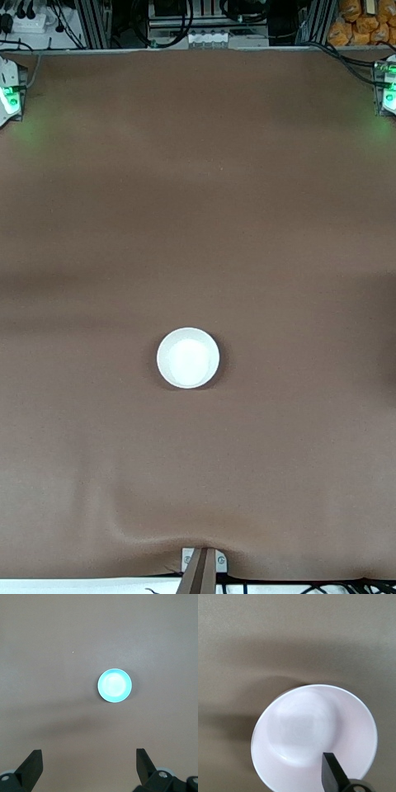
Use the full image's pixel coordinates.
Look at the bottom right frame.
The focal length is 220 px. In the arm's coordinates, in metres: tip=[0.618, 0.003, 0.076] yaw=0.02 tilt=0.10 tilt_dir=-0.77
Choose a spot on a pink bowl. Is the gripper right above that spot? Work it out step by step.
Pink bowl: pixel (313, 740)
Where the gripper would land: (256, 725)
Gap right in the picture: about 0.064 m
Gap up in the picture: about -0.018 m
Picture right, in the arm's axes = (cos(yaw), sin(yaw)) = (cos(0.02), sin(0.02)) = (1.000, 0.020)
Picture up, in the arm's axes = (-sin(yaw), cos(yaw)) = (-0.020, 1.000)
Move = gap right * picture right + gap up * picture up = 0.064 * (1.000, 0.020) + (-0.018) * (-0.020, 1.000) = (0.064, -0.017) m
Target = tip + move = (0.618, 0.003) + (0.064, -0.017) = (0.682, -0.014) m
Distance to move = sqrt(0.064^2 + (-0.017)^2) = 0.066 m
Lined up (within 0.02 m)? 0.066 >= 0.02, so no
